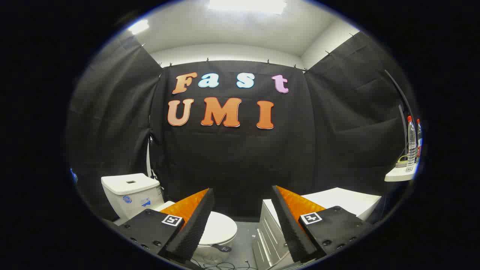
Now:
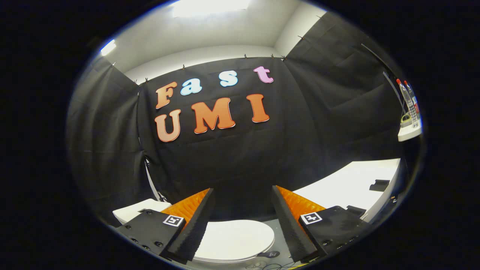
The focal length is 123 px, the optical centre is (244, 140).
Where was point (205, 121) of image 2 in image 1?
[213, 115]
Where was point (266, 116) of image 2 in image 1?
[270, 125]
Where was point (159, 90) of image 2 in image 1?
[180, 77]
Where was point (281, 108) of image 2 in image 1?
[288, 119]
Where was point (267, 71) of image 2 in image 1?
[284, 81]
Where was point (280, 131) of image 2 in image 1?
[280, 141]
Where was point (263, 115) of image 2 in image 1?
[268, 122]
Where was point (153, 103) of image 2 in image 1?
[171, 88]
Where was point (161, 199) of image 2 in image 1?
[152, 177]
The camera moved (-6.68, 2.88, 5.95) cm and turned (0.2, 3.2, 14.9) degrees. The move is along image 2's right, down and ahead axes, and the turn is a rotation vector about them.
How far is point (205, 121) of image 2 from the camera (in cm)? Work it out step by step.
Same point in image 1: (213, 115)
Lens distortion: small
With the camera's turn undone = (213, 115) rotated by (-0.2, -3.2, -14.9) degrees = (200, 125)
Disparity in x = 200 - 205 = -5 px, too small to triangulate
Depth ≈ 113.8 cm
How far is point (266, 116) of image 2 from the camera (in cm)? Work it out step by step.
Same point in image 1: (270, 125)
Lens distortion: small
With the camera's turn undone = (270, 125) rotated by (-0.2, -3.2, -14.9) degrees = (258, 120)
Disparity in x = 258 - 266 = -8 px, too small to triangulate
Depth ≈ 115.9 cm
